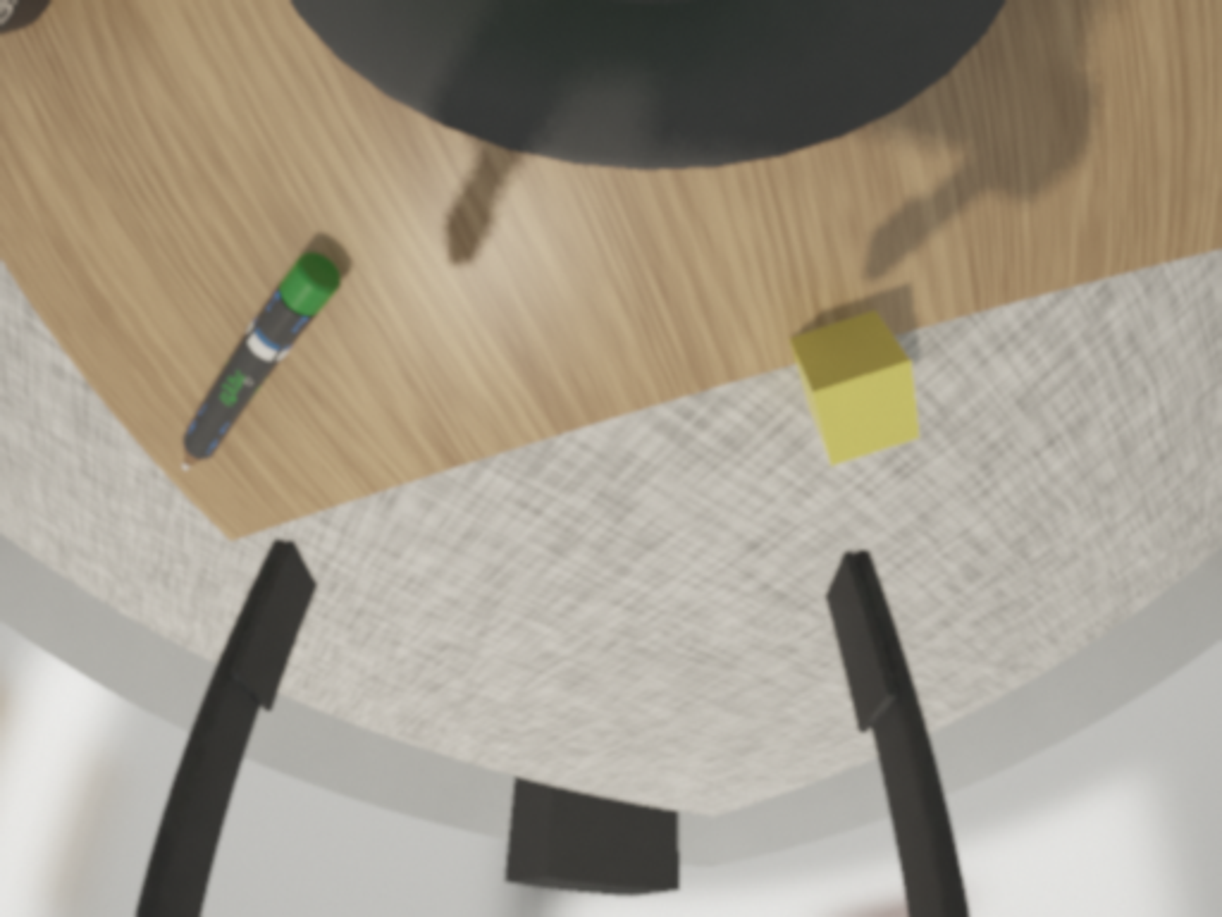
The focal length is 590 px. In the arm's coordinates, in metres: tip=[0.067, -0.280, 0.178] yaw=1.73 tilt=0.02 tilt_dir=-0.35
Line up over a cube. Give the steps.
Cube: at (858, 388)
Spot straight below the gripper: (585, 340)
Error right in the picture ≈ 0.070 m
Error up in the picture ≈ 0.005 m, after correcting for the viewing angle (in raw pixels, the point is below the landing spot)
Picture right, in the arm's axes = (cos(yaw), sin(yaw)) = (cos(1.73), sin(1.73)) = (-0.159, 0.987)
Picture up, in the arm's axes = (-sin(yaw), cos(yaw)) = (-0.987, -0.159)
Move = error right × picture right + error up × picture up = 0.070 × (-0.159, 0.987) + 0.005 × (-0.987, -0.159) = (-0.016, 0.068) m
Goal = tip + move = (0.067, -0.280) + (-0.016, 0.068) = (0.051, -0.212) m
Length of the move = √((-0.016)² + 0.068²) = 0.070 m
Lined up before moving (within 0.02 m)? 0.070 ≥ 0.02, so no
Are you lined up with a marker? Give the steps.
Marker: at (261, 352)
Spot straight below the gripper: (585, 340)
Error right in the picture ≈ -0.095 m
Error up in the picture ≈ 0.007 m, after correcting for the viewing angle (in raw pixels, the point is below the landing spot)
Picture right, in the arm's axes = (cos(yaw), sin(yaw)) = (cos(1.73), sin(1.73)) = (-0.159, 0.987)
Picture up, in the arm's axes = (-sin(yaw), cos(yaw)) = (-0.987, -0.159)
Move = error right × picture right + error up × picture up = -0.095 × (-0.159, 0.987) + 0.007 × (-0.987, -0.159) = (0.008, -0.095) m
Goal = tip + move = (0.067, -0.280) + (0.008, -0.095) = (0.075, -0.375) m
Length of the move = √(0.008² + (-0.095)²) = 0.095 m
Lined up (within 0.02 m)? 0.095 ≥ 0.02, so no
